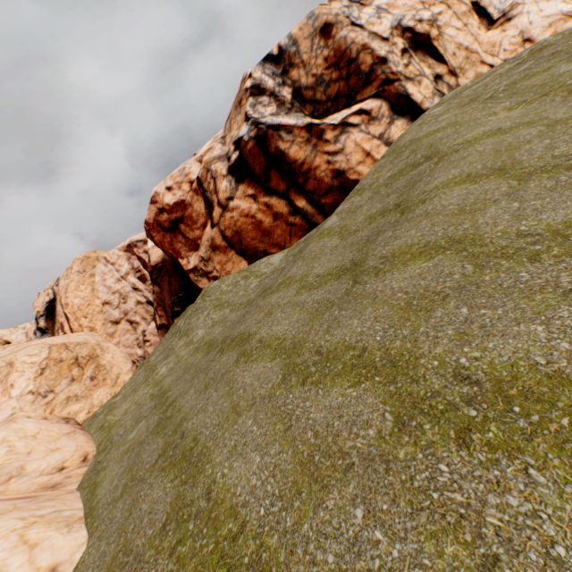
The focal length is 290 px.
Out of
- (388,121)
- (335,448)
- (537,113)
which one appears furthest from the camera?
(388,121)

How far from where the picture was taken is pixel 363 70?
747 inches

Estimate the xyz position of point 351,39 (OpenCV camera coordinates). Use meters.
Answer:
(4.41, -16.52, 19.19)

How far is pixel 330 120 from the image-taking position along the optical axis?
20.3m

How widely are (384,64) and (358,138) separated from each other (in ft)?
16.4

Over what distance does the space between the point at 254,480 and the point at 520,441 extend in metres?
3.40

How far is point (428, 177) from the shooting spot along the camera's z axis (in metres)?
9.93

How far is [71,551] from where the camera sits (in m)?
6.38

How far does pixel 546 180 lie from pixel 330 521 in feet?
23.9

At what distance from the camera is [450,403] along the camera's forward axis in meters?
3.29

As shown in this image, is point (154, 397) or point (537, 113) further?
point (154, 397)

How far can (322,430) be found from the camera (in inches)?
164

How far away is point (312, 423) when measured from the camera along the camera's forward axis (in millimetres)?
4430

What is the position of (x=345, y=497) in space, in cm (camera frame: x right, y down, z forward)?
(65, 231, 313)

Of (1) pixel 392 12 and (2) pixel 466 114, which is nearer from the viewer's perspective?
(2) pixel 466 114

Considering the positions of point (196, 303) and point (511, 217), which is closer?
point (511, 217)

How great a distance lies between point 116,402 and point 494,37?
3735 cm

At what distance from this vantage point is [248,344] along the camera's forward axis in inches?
361

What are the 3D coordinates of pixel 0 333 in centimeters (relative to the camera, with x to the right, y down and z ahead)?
(-7139, 1195, 7150)

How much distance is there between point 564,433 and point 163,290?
3629 centimetres

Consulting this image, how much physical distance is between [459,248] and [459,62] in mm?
22343

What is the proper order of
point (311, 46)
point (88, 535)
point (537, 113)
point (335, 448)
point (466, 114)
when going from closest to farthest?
point (335, 448) < point (88, 535) < point (537, 113) < point (466, 114) < point (311, 46)

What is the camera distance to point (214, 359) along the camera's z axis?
1113 cm
